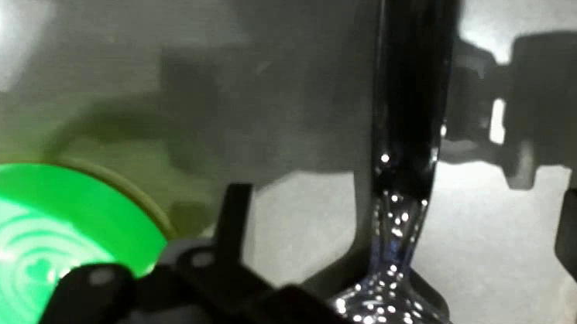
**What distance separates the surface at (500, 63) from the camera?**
Close to 16.8 centimeters.

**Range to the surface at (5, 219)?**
20.2 centimeters or so.

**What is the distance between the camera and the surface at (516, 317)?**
I'd estimate 20.1 centimeters.

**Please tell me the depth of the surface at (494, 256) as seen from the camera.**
19.3 centimeters, roughly.

